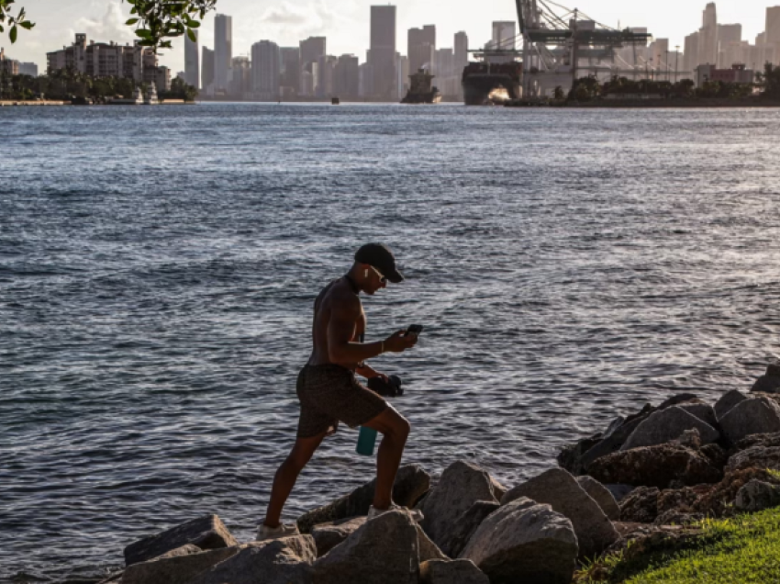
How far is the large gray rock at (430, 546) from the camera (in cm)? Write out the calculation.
Endpoints: (415, 524), (447, 559)
Physical span ≈ 28.7 cm
Span in pixels = √((447 - 415)² + (559 - 524)²) = 47 px
Focal length ≈ 1150 px
Depth = focal length · physical span / span in pixels = 1150 · 28.7 / 47 = 702.2 cm
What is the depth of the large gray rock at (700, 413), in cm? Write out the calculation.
Endpoints: (678, 404), (716, 425)
Physical span ≈ 42.5 cm
Span in pixels = √((716 - 678)² + (425 - 404)²) = 43 px
Depth = focal length · physical span / span in pixels = 1150 · 42.5 / 43 = 1136.6 cm
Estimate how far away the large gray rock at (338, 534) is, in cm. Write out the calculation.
Endpoints: (316, 551), (366, 516)
Physical span ≈ 38.3 cm
Span in pixels = √((366 - 316)² + (551 - 516)²) = 61 px
Depth = focal length · physical span / span in pixels = 1150 · 38.3 / 61 = 722.0 cm
